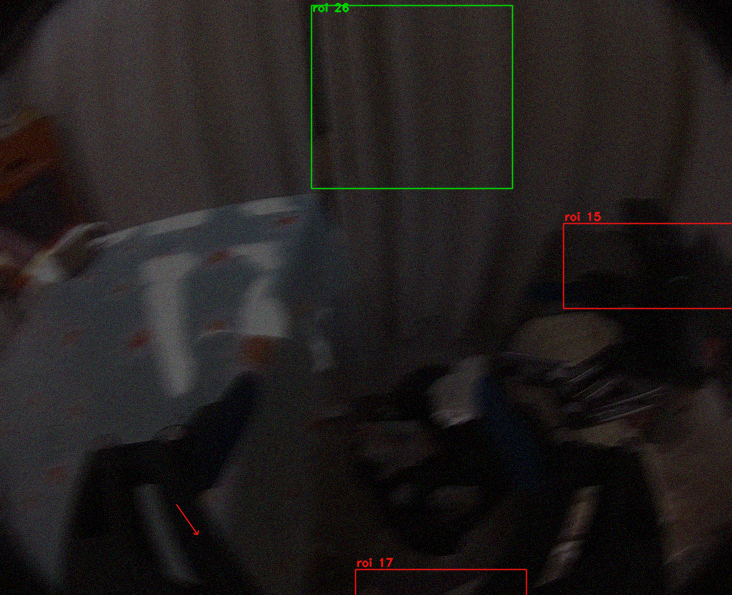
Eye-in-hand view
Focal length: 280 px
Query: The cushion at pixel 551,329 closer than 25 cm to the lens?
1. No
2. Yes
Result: 1.
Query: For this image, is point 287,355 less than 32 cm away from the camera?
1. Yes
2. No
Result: 1.
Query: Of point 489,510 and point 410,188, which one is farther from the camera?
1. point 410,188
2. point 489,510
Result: 1.
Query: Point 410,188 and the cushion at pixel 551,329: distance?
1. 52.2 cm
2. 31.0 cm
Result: 1.
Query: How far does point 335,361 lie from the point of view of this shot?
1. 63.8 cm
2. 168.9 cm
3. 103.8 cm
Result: 1.
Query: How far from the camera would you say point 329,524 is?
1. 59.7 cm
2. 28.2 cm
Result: 1.
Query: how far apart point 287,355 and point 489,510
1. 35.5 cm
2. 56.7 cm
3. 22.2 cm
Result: 1.
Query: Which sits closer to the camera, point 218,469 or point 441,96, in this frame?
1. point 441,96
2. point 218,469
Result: 2.
